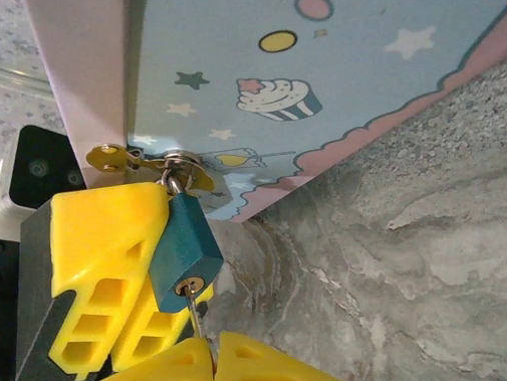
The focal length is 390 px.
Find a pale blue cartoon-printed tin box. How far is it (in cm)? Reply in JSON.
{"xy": [264, 62], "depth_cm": 7.4}
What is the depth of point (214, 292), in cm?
22.7
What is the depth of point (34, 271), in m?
0.121
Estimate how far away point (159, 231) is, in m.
0.109
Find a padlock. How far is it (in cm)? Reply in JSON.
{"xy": [186, 263], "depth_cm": 9.9}
